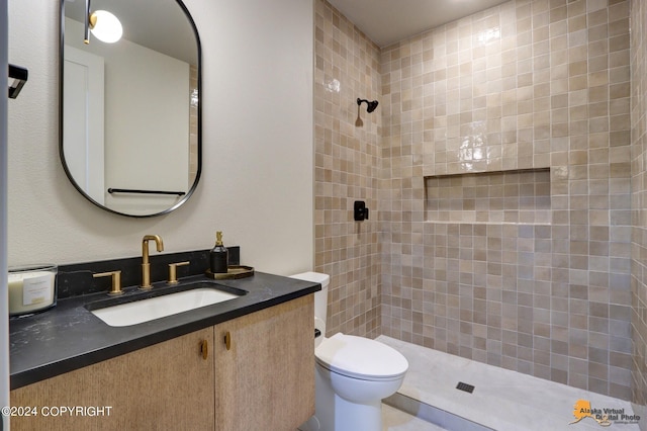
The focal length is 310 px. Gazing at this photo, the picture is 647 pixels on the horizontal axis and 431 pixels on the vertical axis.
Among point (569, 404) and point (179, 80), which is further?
point (569, 404)

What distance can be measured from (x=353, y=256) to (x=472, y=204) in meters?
1.02

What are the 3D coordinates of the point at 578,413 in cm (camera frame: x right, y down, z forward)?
(143, 111, 172)

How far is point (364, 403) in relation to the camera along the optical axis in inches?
56.4

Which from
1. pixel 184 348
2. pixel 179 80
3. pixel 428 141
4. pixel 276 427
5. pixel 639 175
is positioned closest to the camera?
pixel 184 348

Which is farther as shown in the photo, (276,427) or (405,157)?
(405,157)

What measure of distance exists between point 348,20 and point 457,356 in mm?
2717

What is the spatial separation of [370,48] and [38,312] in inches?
108

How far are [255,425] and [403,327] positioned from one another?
189 cm

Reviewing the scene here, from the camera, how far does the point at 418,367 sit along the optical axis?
7.24ft

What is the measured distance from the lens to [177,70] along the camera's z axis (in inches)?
53.7

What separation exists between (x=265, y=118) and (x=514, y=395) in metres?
2.24

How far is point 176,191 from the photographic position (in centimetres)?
136

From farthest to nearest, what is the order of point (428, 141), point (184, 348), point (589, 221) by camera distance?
point (428, 141) → point (589, 221) → point (184, 348)

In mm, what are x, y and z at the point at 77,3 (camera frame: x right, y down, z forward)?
(-873, -751, 1087)

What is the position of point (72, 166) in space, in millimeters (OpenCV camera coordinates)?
(-877, -171, 1069)

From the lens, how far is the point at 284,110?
1.86 metres

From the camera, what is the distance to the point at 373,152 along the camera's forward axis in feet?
8.68

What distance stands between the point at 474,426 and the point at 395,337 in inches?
42.3

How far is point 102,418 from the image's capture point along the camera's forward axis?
2.22ft

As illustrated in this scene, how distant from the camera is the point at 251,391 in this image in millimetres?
979

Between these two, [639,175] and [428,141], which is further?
[428,141]

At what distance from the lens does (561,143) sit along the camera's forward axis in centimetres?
199
